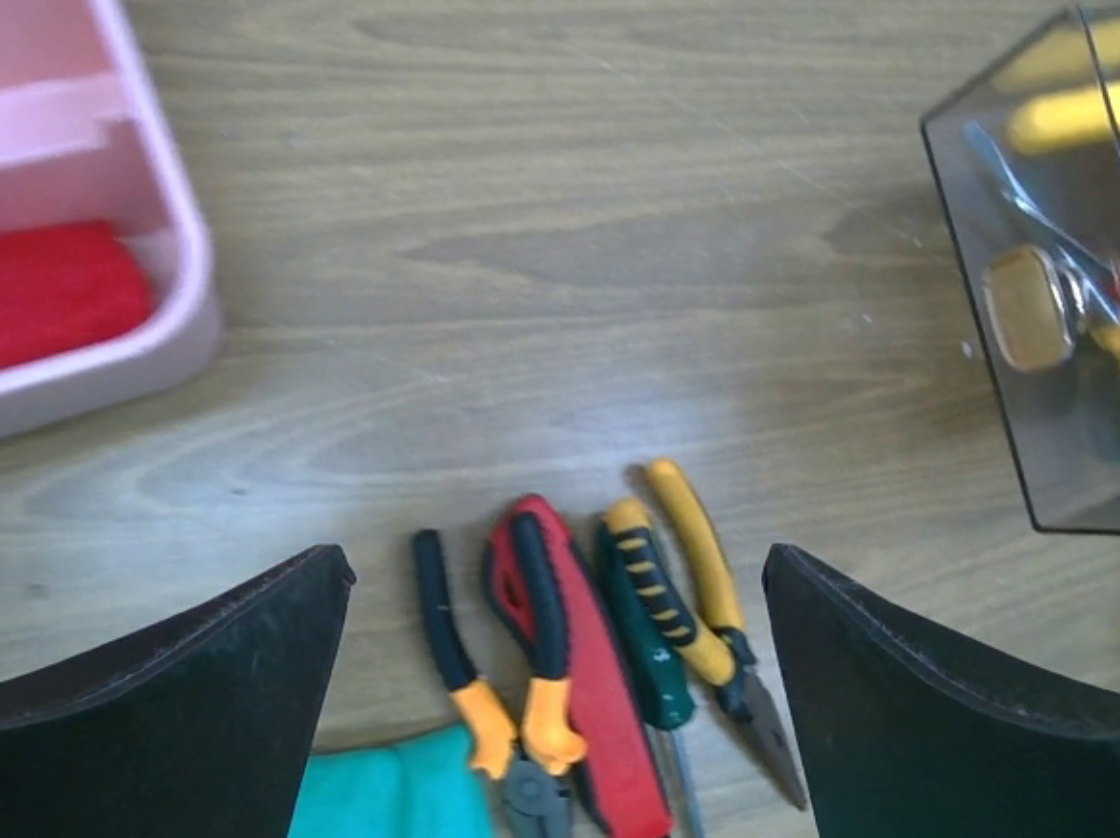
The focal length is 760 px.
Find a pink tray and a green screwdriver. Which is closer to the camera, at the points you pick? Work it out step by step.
Pink tray: pixel (97, 158), depth ~ 21.2 cm
Green screwdriver: pixel (658, 671), depth ~ 28.9 cm
Comparison: 21.2 < 28.9
Closer to the camera: pink tray
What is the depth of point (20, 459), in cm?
25.4
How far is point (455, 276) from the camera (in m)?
0.300
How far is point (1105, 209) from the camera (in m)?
0.218
